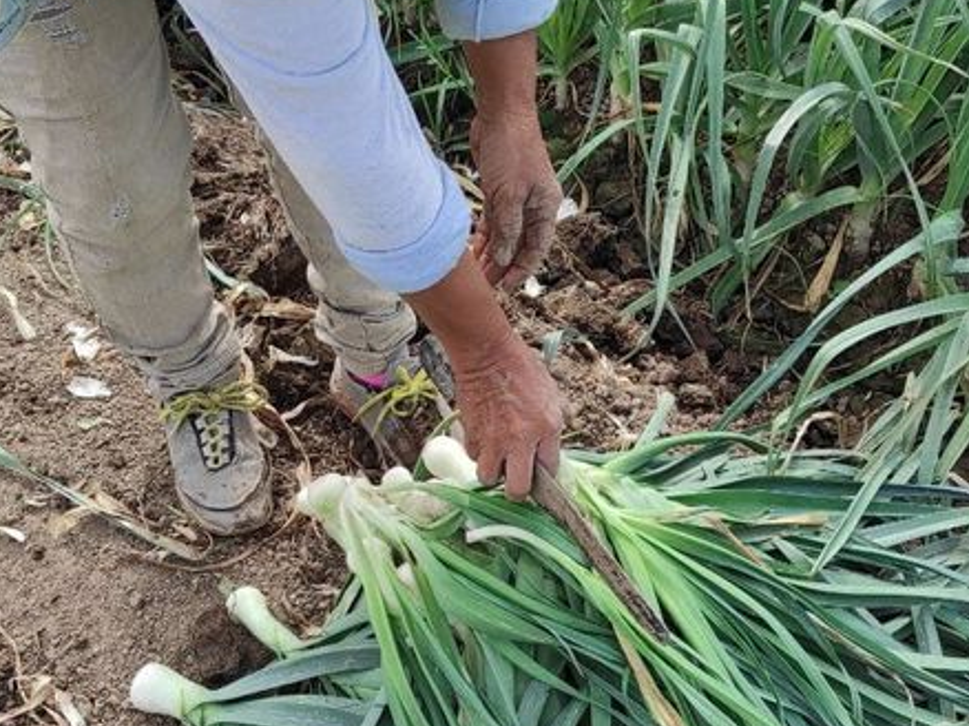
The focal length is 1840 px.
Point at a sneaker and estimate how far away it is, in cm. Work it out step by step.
Pixel: (220, 454)
Opposite edges: (211, 388), (231, 534)
Span in pixels = √((231 - 211)² + (534 - 388)²) = 147 px
Actual span ≈ 15.4 cm
Depth = focal length · actual span / span in pixels = 1840 · 15.4 / 147 = 192.8 cm
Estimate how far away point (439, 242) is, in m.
1.33
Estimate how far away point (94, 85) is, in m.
1.60
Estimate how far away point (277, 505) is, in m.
2.00
